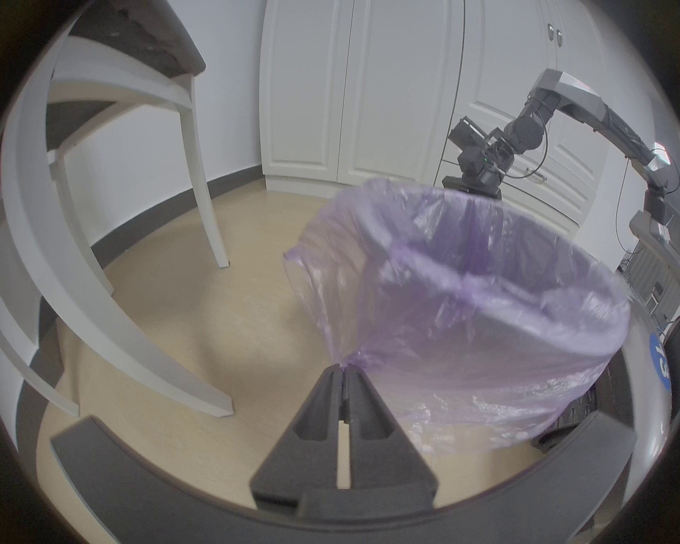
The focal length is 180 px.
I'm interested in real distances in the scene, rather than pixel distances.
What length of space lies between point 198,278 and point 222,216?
35.9 cm

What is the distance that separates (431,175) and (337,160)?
0.378 m

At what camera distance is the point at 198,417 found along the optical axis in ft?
0.572

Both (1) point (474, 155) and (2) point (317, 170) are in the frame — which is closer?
(1) point (474, 155)

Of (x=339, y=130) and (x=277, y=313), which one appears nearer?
(x=277, y=313)

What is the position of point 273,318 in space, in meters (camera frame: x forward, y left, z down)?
(0.321, 0.119, 0.083)

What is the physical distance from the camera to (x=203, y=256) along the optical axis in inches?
17.15

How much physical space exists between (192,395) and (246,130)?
120.6 centimetres

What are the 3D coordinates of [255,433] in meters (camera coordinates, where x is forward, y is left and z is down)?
(0.177, 0.107, 0.209)

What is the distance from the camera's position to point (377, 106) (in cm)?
51.1

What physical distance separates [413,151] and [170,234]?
94.6 cm

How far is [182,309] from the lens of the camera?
305 millimetres

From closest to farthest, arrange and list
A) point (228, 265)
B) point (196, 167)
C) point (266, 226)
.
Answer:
point (196, 167), point (228, 265), point (266, 226)

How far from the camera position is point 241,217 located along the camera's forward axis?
2.059 ft

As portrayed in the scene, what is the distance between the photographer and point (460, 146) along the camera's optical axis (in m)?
0.245

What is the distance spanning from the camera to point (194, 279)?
37.1cm

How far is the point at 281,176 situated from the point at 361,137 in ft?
1.386

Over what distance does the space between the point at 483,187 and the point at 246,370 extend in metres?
0.463

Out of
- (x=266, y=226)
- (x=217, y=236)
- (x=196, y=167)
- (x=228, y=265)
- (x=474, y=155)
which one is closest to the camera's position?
(x=474, y=155)

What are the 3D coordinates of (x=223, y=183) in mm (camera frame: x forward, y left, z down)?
(814, 606, -474)

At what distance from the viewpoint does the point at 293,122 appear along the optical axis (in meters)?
0.624

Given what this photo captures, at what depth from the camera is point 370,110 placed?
0.527 m

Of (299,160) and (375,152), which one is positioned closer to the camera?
(375,152)
